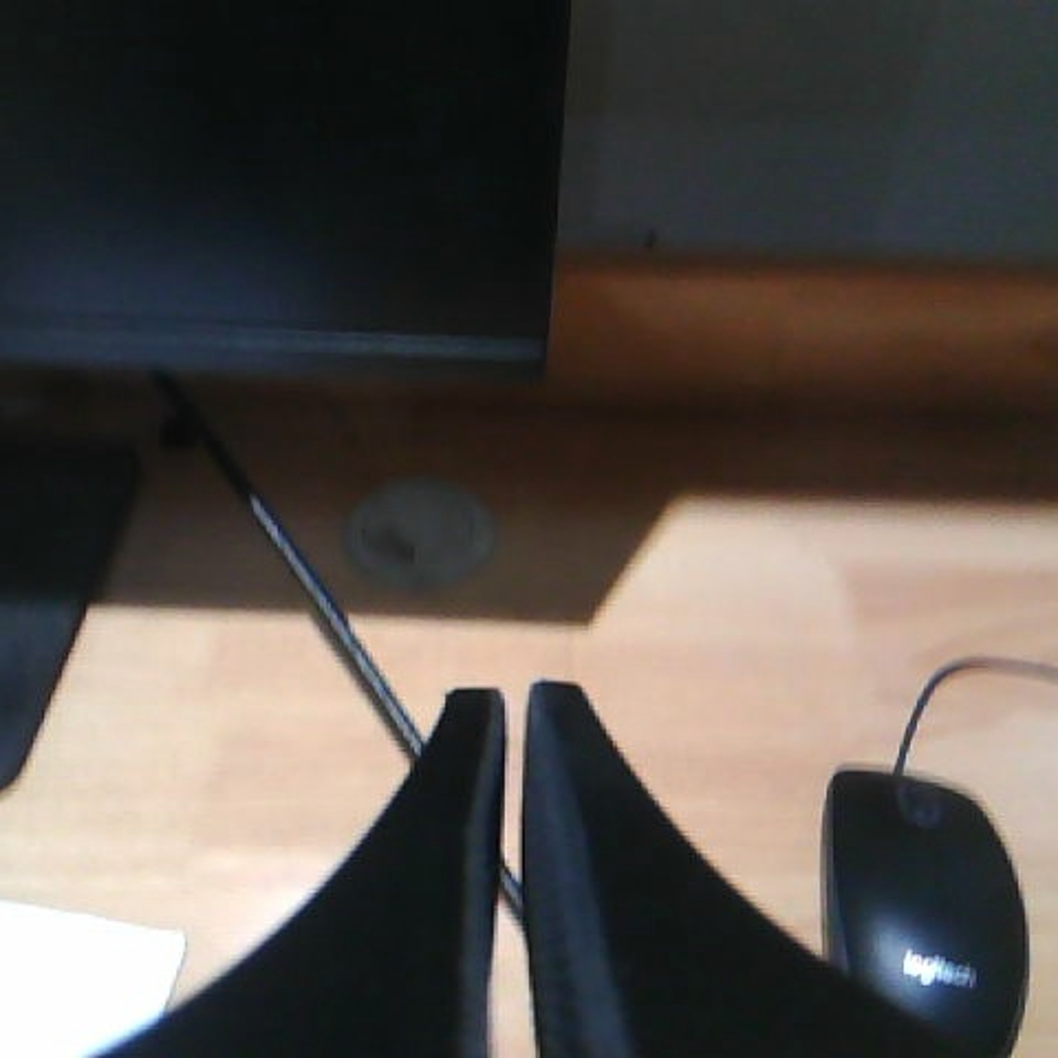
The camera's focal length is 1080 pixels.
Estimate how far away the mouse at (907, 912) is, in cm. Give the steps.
True span ~ 6.2 cm
Edge pixels: (823, 912), (1026, 912)
Span in pixels = 1026 - 823 = 203 px
Depth = focal length * true span / span in pixels = 1080 * 6.2 / 203 = 33.0 cm
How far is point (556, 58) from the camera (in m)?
0.278
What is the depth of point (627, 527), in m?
0.503
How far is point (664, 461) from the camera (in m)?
0.537
